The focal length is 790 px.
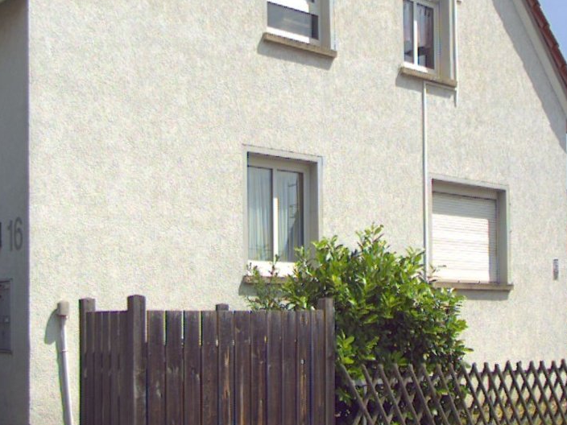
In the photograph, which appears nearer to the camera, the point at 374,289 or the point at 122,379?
the point at 122,379

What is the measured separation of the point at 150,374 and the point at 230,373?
0.83m

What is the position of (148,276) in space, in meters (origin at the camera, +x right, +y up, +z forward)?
(-1.43, -0.65, 8.26)

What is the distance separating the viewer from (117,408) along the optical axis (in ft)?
19.7

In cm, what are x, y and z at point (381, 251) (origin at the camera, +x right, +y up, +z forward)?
(105, -42, 868)

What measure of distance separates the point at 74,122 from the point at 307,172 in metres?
3.14

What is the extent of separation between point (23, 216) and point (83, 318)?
1.44 metres

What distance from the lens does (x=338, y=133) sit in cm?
1018

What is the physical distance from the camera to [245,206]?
374 inches

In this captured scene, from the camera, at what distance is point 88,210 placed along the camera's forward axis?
7.90 m

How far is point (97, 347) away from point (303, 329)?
186cm

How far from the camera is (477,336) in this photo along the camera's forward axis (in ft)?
38.0

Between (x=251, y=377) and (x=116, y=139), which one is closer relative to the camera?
(x=251, y=377)

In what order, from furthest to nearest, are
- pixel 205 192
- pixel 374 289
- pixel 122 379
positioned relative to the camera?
pixel 205 192 > pixel 374 289 > pixel 122 379

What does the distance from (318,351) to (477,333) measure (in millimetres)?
5063

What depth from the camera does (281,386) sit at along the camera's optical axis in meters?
6.80

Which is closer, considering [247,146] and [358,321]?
[358,321]

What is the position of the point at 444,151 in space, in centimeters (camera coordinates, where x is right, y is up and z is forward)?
(226, 81, 1150)

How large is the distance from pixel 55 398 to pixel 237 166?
3232 millimetres

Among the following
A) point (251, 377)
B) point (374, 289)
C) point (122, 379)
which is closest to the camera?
point (122, 379)

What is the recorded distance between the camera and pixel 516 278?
12.3m

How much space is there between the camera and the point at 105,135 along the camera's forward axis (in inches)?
319

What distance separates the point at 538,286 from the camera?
499 inches
